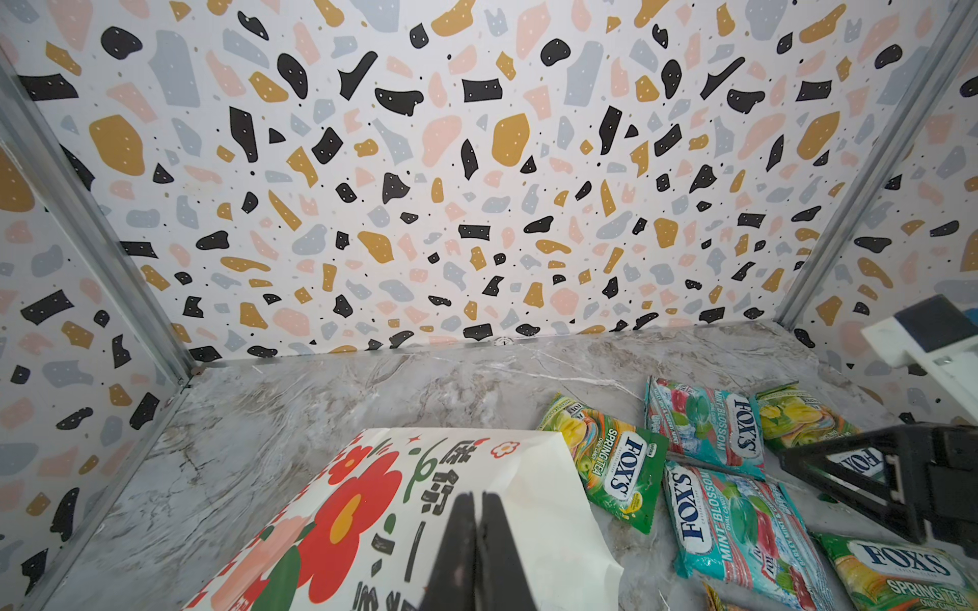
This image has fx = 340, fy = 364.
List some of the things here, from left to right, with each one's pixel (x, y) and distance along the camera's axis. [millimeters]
- green yellow candy packet: [620, 465], 437 mm
- teal candy packet: [723, 428], 462 mm
- teal candy packet: [746, 532], 372 mm

